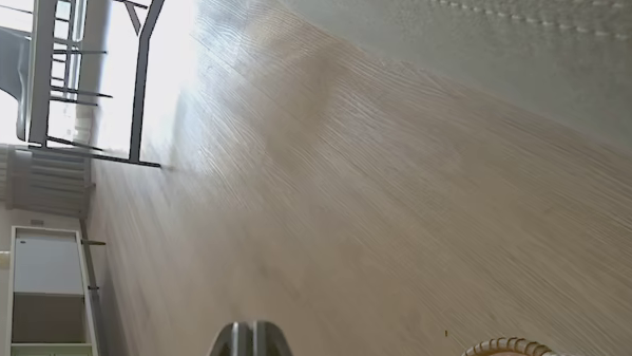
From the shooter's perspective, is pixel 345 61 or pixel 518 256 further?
pixel 345 61

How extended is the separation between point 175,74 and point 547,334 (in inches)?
61.65

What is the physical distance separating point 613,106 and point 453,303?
0.47 m

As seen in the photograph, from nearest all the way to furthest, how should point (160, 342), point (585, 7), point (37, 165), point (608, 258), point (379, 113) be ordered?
1. point (585, 7)
2. point (608, 258)
3. point (379, 113)
4. point (160, 342)
5. point (37, 165)

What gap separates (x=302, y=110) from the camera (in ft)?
3.38

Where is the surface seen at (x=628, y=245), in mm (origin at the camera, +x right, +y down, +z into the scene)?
(270, 61, 486)

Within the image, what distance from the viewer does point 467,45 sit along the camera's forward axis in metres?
0.25

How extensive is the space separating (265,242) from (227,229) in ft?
0.73

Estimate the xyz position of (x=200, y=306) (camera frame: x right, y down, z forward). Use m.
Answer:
(-0.323, 0.362, 1.409)

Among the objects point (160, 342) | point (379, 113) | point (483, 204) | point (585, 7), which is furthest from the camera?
point (160, 342)

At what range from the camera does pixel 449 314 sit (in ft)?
2.11

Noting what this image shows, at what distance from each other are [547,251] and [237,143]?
34.17 inches

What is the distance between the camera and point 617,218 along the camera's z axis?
1.633ft

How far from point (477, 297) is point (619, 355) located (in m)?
0.16

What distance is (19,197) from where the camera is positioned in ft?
11.24

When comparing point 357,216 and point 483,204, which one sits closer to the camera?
point 483,204

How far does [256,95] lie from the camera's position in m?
1.23

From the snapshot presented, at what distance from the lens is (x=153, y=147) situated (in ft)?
6.61

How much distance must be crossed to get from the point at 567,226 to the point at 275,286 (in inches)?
24.51

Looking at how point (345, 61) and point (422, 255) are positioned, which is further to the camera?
point (345, 61)

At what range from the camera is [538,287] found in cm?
55.2

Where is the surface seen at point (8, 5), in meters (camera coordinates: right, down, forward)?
(-2.071, -1.170, 3.438)

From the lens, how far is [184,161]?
1656mm
